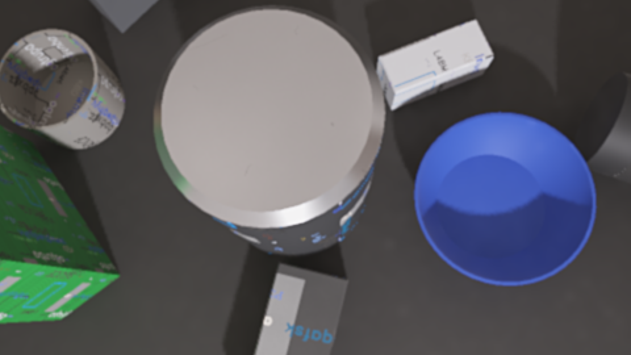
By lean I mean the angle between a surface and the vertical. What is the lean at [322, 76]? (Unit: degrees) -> 90
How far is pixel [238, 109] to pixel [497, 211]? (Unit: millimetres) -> 151
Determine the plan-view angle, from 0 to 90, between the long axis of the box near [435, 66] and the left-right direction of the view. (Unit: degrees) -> 21
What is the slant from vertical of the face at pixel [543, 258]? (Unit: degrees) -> 32
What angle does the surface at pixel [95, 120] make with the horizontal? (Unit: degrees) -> 89
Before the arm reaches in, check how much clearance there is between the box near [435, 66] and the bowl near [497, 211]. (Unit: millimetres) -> 27
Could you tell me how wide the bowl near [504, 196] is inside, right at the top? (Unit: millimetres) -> 77
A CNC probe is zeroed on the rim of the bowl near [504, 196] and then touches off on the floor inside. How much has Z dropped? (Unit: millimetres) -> 21
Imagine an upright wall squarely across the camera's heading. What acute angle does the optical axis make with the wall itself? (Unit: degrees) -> 15
